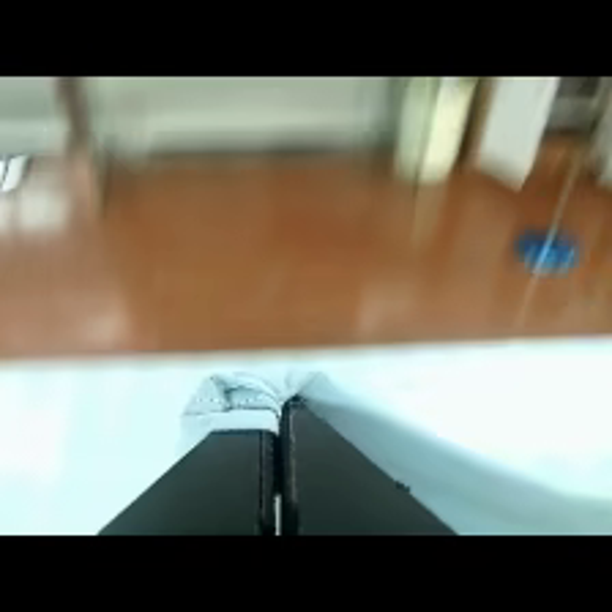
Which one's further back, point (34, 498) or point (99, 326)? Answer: Point (99, 326).
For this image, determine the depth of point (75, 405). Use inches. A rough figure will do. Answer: 36 in.
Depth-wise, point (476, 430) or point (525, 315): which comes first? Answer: Point (476, 430).
